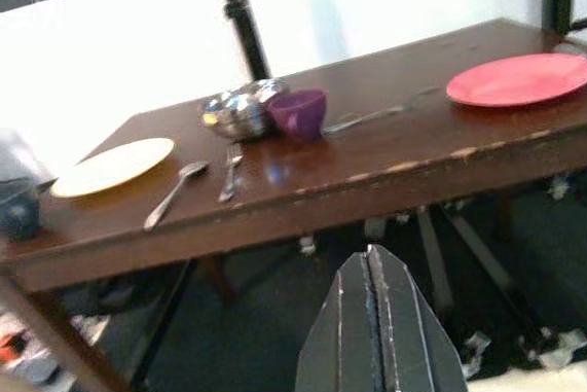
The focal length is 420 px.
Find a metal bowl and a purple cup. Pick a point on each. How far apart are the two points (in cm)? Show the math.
Metal bowl: pixel (239, 113), depth ≈ 68.5 cm
Purple cup: pixel (298, 113), depth ≈ 61.2 cm
Offset across the image ≈ 10.6 cm
Depth offset = 68.5 - 61.2 = 7.3 cm
Distance = √(offset across the image² + depth offset²) = √(10.6² + 7.3²) = 12.9 cm
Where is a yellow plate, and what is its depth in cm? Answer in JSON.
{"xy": [112, 166], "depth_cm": 74.6}
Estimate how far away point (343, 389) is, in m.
0.067
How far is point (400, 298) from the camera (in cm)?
8.3
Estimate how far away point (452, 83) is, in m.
0.653
